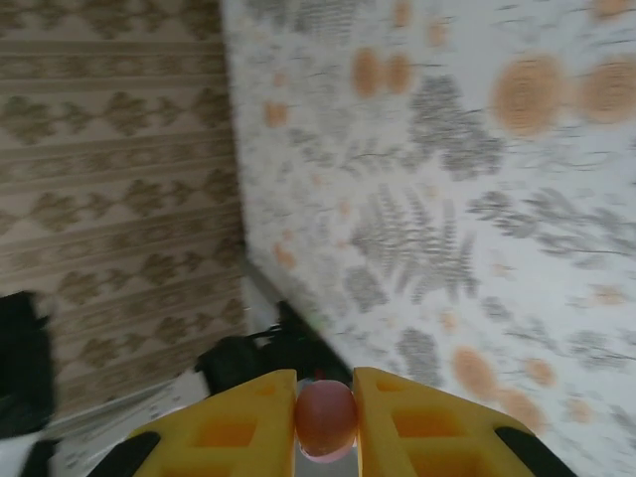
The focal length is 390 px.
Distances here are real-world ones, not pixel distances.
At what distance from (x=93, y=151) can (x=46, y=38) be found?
0.533 ft

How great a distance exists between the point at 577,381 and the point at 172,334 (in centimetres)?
73.8

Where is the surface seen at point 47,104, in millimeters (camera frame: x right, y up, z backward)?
(-402, 196, -563)

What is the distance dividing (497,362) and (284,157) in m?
0.34

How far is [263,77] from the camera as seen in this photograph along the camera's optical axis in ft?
1.63

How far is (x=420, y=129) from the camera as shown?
27.9cm

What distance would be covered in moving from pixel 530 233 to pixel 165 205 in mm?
623

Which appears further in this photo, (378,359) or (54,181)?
(54,181)

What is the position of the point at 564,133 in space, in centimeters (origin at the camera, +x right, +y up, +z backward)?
(12.3, 5.3, -19.4)

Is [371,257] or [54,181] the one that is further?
[54,181]

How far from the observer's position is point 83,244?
0.65 metres

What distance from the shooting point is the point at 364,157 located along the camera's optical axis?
0.35 m

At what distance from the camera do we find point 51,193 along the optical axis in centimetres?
60.3

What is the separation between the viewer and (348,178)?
377mm

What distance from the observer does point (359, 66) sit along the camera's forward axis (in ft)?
1.06

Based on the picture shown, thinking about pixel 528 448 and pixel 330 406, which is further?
pixel 330 406

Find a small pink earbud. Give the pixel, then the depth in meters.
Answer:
[327,415], 0.081 meters

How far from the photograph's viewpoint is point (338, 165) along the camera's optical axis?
38.7 cm
